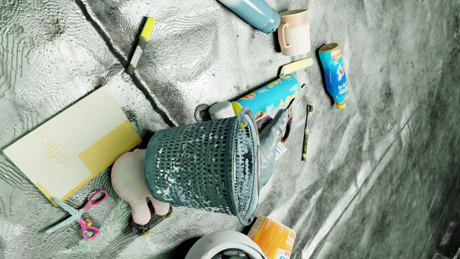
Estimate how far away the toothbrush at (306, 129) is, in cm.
105.4
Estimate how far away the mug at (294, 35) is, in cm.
86.6
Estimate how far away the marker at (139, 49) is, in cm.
66.2
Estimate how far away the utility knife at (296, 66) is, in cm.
96.3
